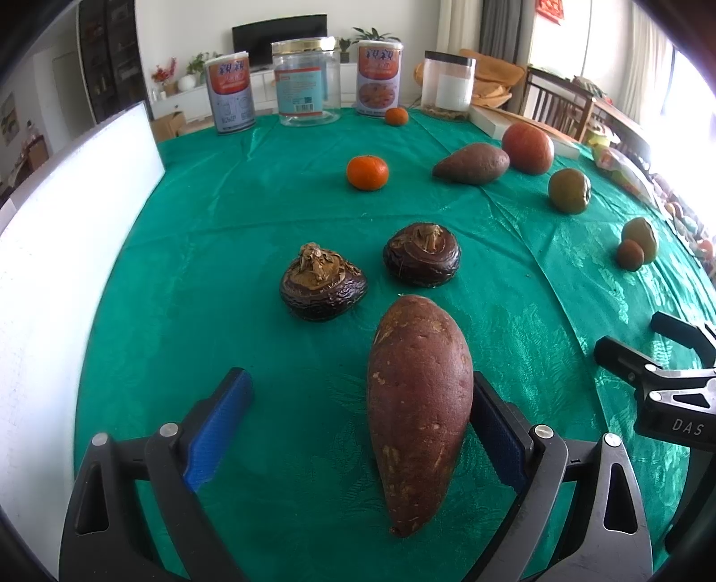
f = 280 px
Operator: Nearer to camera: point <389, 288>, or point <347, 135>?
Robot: Point <389, 288>.
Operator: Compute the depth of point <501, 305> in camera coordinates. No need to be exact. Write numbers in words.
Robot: Fourteen centimetres.
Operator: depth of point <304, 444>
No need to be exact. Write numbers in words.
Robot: Ten centimetres.
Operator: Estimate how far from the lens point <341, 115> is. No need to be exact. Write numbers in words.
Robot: Thirty-five centimetres.
